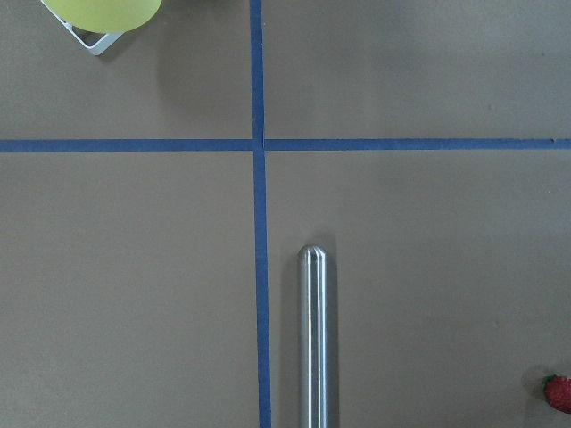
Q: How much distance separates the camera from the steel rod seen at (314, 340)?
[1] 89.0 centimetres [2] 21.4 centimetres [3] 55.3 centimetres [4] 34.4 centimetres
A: [4] 34.4 centimetres
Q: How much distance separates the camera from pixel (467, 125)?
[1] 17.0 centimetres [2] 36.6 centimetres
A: [2] 36.6 centimetres
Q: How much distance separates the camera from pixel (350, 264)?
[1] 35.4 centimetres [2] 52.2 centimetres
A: [1] 35.4 centimetres
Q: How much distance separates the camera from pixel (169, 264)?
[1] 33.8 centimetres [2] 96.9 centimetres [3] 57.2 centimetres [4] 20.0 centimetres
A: [1] 33.8 centimetres
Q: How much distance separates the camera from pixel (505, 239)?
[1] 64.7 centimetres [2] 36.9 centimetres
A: [2] 36.9 centimetres
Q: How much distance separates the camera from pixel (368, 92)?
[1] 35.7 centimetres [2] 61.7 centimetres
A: [1] 35.7 centimetres
